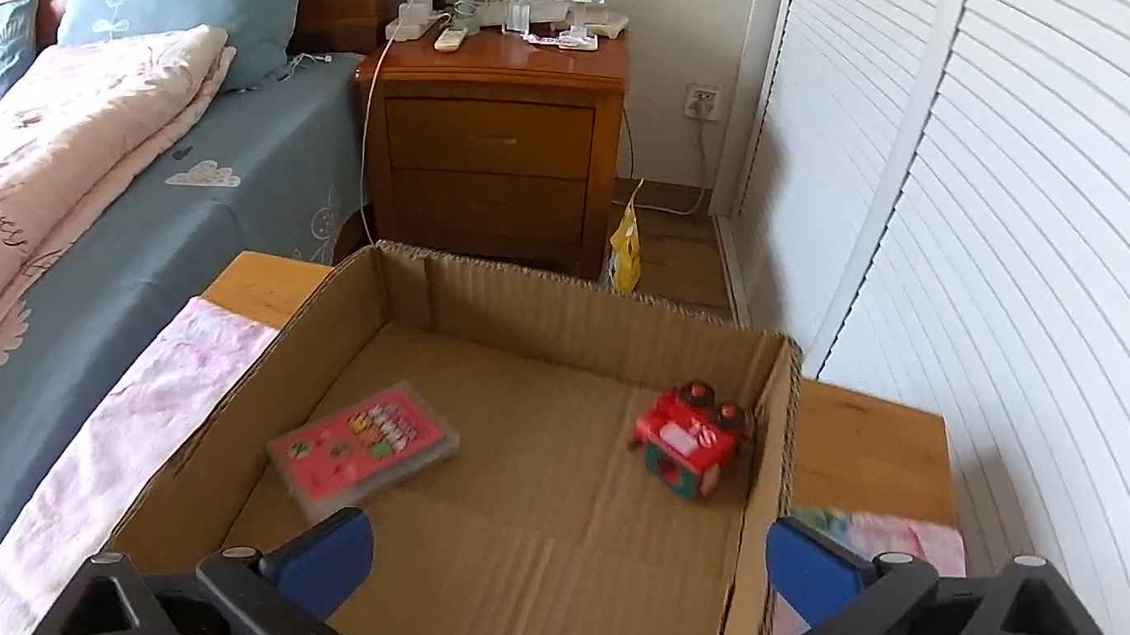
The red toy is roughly 44mm across.
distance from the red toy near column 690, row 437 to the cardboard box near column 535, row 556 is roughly 87mm
